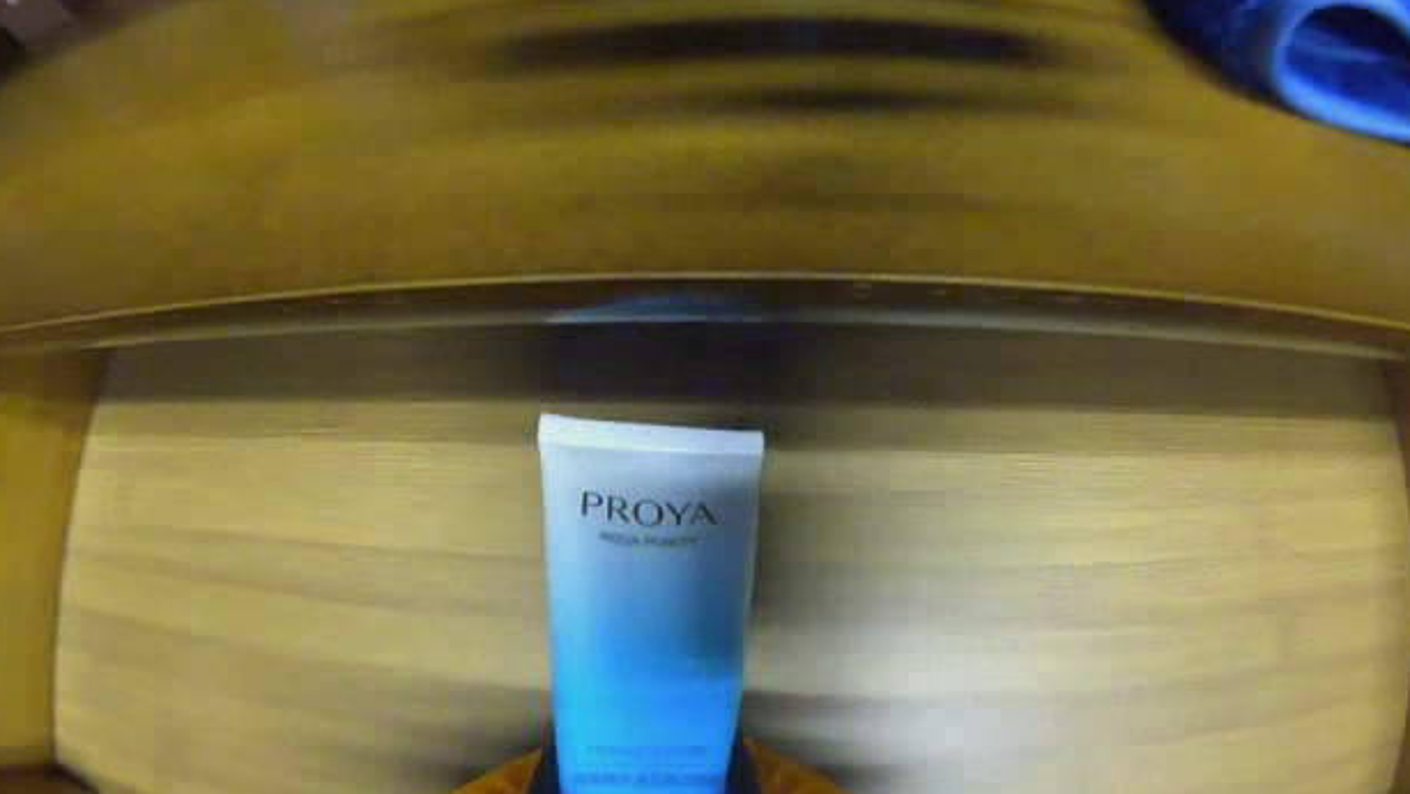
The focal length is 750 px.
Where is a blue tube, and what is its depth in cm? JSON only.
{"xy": [647, 663], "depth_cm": 10.4}
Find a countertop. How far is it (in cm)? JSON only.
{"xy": [587, 157], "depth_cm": 10.0}
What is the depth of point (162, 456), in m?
0.227
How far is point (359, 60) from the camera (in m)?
0.117
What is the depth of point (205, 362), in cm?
23.6
